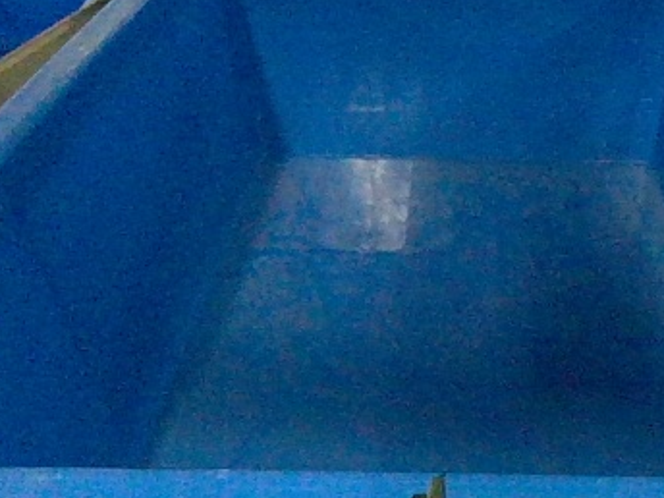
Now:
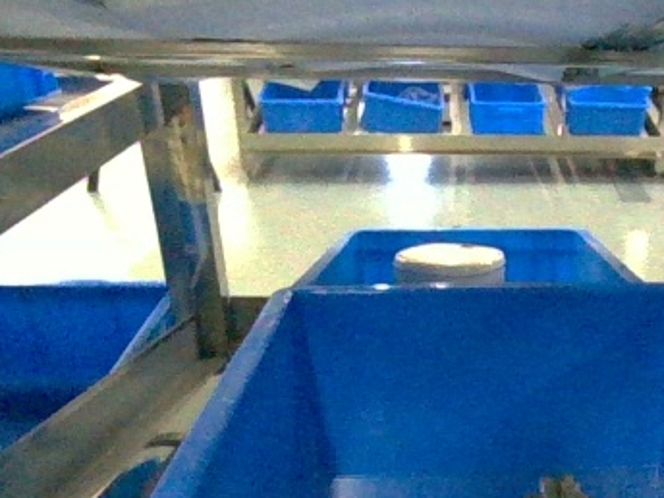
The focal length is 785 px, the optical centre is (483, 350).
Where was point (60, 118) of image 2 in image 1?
out of view
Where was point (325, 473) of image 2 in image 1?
[270, 149]
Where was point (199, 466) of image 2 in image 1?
[22, 127]
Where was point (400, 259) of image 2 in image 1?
out of view
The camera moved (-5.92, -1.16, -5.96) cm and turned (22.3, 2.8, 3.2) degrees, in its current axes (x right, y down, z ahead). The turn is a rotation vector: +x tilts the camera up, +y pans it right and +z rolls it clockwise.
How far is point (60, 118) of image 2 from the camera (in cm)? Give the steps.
Match in image 1: out of view, so can't triangulate
Depth by eye ~ 76.1 cm
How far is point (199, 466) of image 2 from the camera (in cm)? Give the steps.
Match in image 1: (22, 127)
Lens distortion: small
With the camera's turn undone = (22, 127) rotated by (-22.3, -2.8, -3.2) degrees = (-21, 464)
Parallax in x = -21 - 199 = -220 px
Pixels from centre = -21 - 483 = -504 px
Depth = (focal length * move right - pixels from centre * move ahead) / parallax = (785 * (-5.92) - (-504) * (-5.96)) / (-220) = (-4647.2 - 3003.84) / (-220) = -7651.04 / (-220) = 34.8 cm
